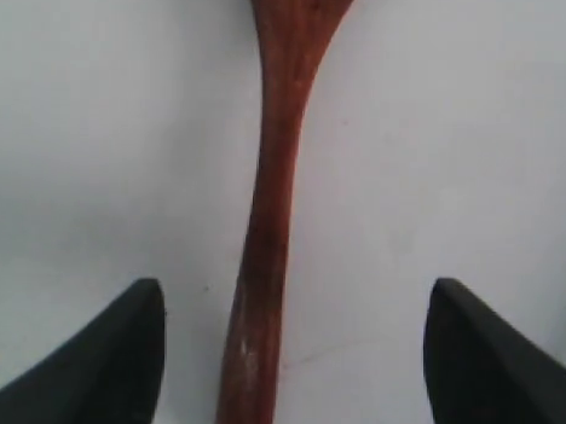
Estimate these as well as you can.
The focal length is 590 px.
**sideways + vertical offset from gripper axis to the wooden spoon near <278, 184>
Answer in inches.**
You'd move 0.2 inches to the left and 0.9 inches up.

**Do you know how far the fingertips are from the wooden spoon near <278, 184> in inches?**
The wooden spoon near <278, 184> is 1.3 inches away.

